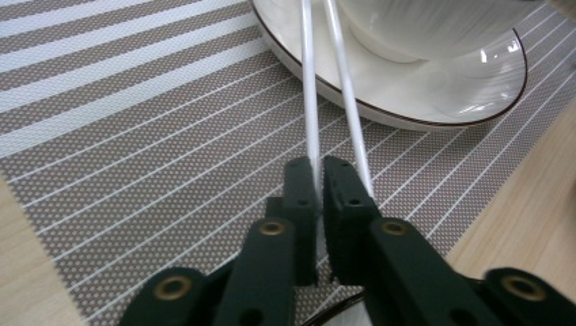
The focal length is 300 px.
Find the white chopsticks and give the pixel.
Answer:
[307,95]

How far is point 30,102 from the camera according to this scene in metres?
0.134

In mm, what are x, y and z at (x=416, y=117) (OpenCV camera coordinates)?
(73, -26, 168)

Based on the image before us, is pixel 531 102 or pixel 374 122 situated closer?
pixel 374 122

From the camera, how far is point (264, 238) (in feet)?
0.218

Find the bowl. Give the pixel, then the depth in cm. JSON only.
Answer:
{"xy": [420, 26], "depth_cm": 13.8}

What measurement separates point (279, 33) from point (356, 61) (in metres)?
0.051

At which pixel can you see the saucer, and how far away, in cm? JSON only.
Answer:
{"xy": [435, 95], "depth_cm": 18.5}

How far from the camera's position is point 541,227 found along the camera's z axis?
0.540 ft

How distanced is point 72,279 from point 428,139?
187 millimetres

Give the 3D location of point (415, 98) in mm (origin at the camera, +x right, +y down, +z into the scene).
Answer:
(77, -39, 180)

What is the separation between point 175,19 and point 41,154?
0.106m

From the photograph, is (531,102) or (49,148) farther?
(531,102)

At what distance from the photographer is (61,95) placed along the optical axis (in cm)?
13.9

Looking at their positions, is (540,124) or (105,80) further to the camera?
(540,124)

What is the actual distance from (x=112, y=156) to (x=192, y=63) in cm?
6.8

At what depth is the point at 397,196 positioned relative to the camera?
15.3 cm

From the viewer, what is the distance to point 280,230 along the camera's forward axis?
7.0 cm

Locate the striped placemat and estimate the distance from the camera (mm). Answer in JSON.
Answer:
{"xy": [136, 128], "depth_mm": 139}

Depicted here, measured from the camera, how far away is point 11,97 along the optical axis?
13.3 cm

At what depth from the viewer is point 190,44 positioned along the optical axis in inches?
6.77
